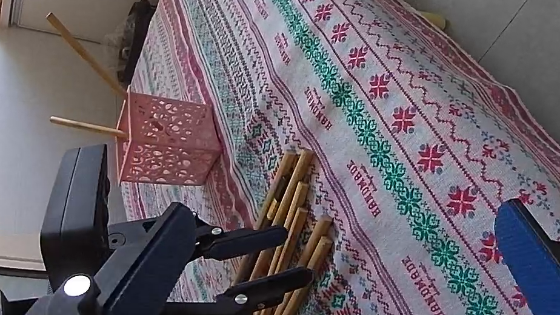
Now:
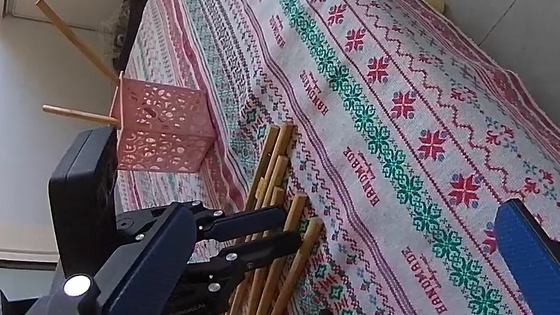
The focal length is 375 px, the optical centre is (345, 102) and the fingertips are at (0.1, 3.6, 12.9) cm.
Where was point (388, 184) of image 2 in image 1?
[389, 196]
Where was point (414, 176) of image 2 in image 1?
[413, 188]
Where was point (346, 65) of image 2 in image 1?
[349, 82]
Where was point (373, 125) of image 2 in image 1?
[375, 139]
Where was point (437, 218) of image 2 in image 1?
[435, 228]
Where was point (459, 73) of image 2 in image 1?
[457, 89]
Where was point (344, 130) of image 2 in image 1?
[347, 144]
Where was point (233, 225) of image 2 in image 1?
[238, 243]
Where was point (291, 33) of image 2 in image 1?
[295, 50]
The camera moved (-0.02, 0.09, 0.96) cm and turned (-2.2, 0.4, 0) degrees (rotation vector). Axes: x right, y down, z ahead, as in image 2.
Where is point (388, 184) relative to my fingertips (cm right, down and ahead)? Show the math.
Same point in image 1: (389, 196)
Lens distortion: small
Without the rotation = (389, 196) rotated by (2.2, -0.4, 0) degrees = (386, 181)
Parallax in y = 181 - 184 = -3 px, too small to triangulate
Depth by eye ≈ 20.0 cm
Right of the camera = (x - centre x) · depth / focal length = (388 - 345) · 20.0 / 375 = 2.3 cm
Down from the camera = (y - centre y) · depth / focal length = (184 - 102) · 20.0 / 375 = 4.4 cm
Offset = (right, down, depth) - fingertips = (2.3, 4.4, 20.0) - (0.1, 3.6, 12.9) = (2.2, 0.8, 7.1) cm
Between the fingers? no
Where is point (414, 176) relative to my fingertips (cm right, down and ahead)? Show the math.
Same point in image 1: (413, 188)
Lens distortion: small
Without the rotation = (413, 188) rotated by (2.2, -0.4, 0) degrees = (410, 173)
Parallax in x = 410 - 414 = -4 px, too small to triangulate
Depth by eye ≈ 18.8 cm
Right of the camera = (x - centre x) · depth / focal length = (414 - 345) · 18.8 / 375 = 3.5 cm
Down from the camera = (y - centre y) · depth / focal length = (176 - 102) · 18.8 / 375 = 3.7 cm
Offset = (right, down, depth) - fingertips = (3.5, 3.7, 18.8) - (0.1, 3.6, 12.9) = (3.4, 0.1, 5.9) cm
Between the fingers? no
